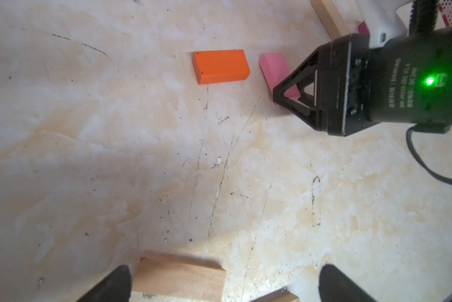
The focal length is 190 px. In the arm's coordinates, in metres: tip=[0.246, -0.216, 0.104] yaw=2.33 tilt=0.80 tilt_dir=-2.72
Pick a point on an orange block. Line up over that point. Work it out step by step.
Orange block: at (218, 65)
Going straight down, the gripper lands at: (192, 251)
Offset right in the image ≈ 0.017 m
Offset up in the image ≈ 0.178 m
Image right, in the arm's axes = (cos(yaw), sin(yaw)) = (cos(2.33), sin(2.33)) = (-0.688, 0.725)
Image up, in the arm's axes = (-sin(yaw), cos(yaw)) = (-0.725, -0.688)
Move = offset right × image right + offset up × image up = 0.017 × (-0.688, 0.725) + 0.178 × (-0.725, -0.688) = (-0.141, -0.110) m
New position = tip + move = (0.246, -0.216) + (-0.141, -0.110) = (0.105, -0.326) m
Distance to move = √((-0.141)² + (-0.110)²) = 0.179 m
Lined up before moving (within 0.02 m)? 0.179 ≥ 0.02, so no
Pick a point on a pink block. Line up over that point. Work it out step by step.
Pink block: at (274, 67)
Going straight down, the gripper lands at: (192, 251)
Offset right in the image ≈ 0.088 m
Offset up in the image ≈ 0.194 m
Image right, in the arm's axes = (cos(yaw), sin(yaw)) = (cos(2.33), sin(2.33)) = (-0.688, 0.725)
Image up, in the arm's axes = (-sin(yaw), cos(yaw)) = (-0.725, -0.688)
Move = offset right × image right + offset up × image up = 0.088 × (-0.688, 0.725) + 0.194 × (-0.725, -0.688) = (-0.201, -0.070) m
New position = tip + move = (0.246, -0.216) + (-0.201, -0.070) = (0.045, -0.286) m
Distance to move = √((-0.201)² + (-0.070)²) = 0.213 m
Lined up before moving (within 0.02 m)? 0.213 ≥ 0.02, so no
